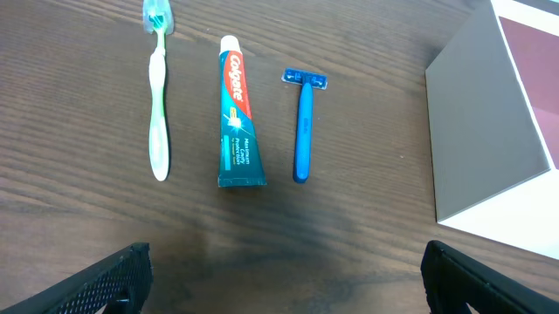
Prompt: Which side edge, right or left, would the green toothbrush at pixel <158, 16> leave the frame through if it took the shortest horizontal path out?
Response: left

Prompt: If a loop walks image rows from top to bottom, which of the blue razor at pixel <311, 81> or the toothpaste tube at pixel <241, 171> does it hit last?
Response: the toothpaste tube

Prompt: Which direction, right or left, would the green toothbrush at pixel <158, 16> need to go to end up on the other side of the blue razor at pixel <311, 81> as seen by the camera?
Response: right

